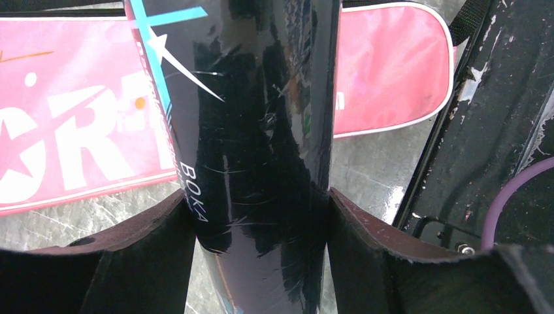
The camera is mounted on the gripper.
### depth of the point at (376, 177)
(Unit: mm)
Somewhere near 252 millimetres.

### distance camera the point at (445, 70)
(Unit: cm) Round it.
About 22 centimetres from the camera.

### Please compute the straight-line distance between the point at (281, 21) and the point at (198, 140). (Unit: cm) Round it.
roughly 4 centimetres

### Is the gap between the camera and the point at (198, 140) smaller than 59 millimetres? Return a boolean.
False

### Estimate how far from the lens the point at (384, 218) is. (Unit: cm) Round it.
Estimated at 25 centimetres.

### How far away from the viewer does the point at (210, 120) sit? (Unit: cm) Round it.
It's 8 centimetres away.

